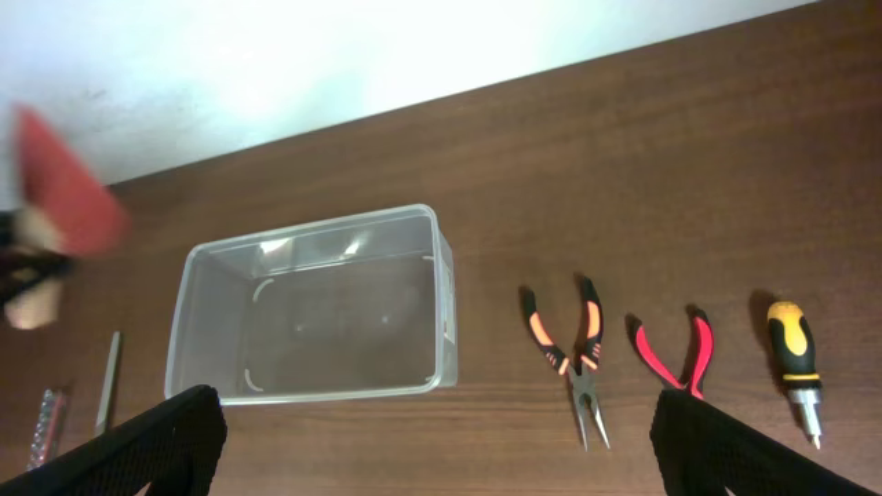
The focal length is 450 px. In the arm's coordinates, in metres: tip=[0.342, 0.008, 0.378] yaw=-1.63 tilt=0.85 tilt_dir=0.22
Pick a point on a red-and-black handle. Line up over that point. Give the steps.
Red-and-black handle: pixel (549, 349)
Spot straight below the gripper: (556, 423)
Gap right in the image ≈ 0.000 m
Gap up in the image ≈ 0.070 m
Image right, in the arm's axes = (cos(yaw), sin(yaw)) = (cos(-1.63), sin(-1.63)) = (-0.059, -0.998)
Image up, in the arm's axes = (-sin(yaw), cos(yaw)) = (0.998, -0.059)
Move = gap right * image right + gap up * image up = 0.000 * (-0.059, -0.998) + 0.070 * (0.998, -0.059) = (0.070, -0.004) m
Goal = tip + move = (0.342, 0.008) + (0.070, -0.004) = (0.412, 0.004) m
Length of the move = sqrt(0.070^2 + (-0.004)^2) = 0.070 m
Lined up already (within 0.02 m)? 0.070 >= 0.02, so no
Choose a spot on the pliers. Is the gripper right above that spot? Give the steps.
Pliers: pixel (583, 365)
Spot straight below the gripper: (556, 423)
Gap right in the image ≈ 0.031 m
Gap up in the image ≈ 0.054 m
Image right, in the arm's axes = (cos(yaw), sin(yaw)) = (cos(-1.63), sin(-1.63)) = (-0.059, -0.998)
Image up, in the arm's axes = (-sin(yaw), cos(yaw)) = (0.998, -0.059)
Move = gap right * image right + gap up * image up = 0.031 * (-0.059, -0.998) + 0.054 * (0.998, -0.059) = (0.052, -0.034) m
Goal = tip + move = (0.342, 0.008) + (0.052, -0.034) = (0.394, -0.026) m
Length of the move = sqrt(0.052^2 + (-0.034)^2) = 0.062 m
Lined up (within 0.02 m)? 0.062 >= 0.02, so no
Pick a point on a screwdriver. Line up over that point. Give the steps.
Screwdriver: pixel (788, 324)
Spot straight below the gripper: (556, 423)
Gap right in the image ≈ 0.206 m
Gap up in the image ≈ 0.081 m
Image right, in the arm's axes = (cos(yaw), sin(yaw)) = (cos(-1.63), sin(-1.63)) = (-0.059, -0.998)
Image up, in the arm's axes = (-sin(yaw), cos(yaw)) = (0.998, -0.059)
Move = gap right * image right + gap up * image up = 0.206 * (-0.059, -0.998) + 0.081 * (0.998, -0.059) = (0.069, -0.210) m
Goal = tip + move = (0.342, 0.008) + (0.069, -0.210) = (0.411, -0.202) m
Length of the move = sqrt(0.069^2 + (-0.210)^2) = 0.221 m
Lined up already (within 0.02 m)? 0.221 >= 0.02, so no
